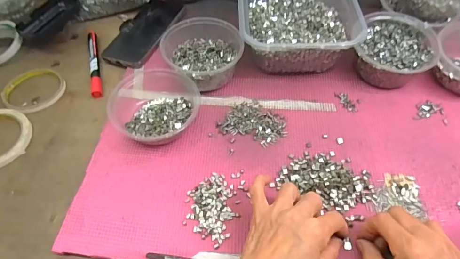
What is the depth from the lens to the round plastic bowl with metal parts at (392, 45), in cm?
49.2
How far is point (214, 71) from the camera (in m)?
0.461
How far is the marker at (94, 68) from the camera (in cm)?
53.6
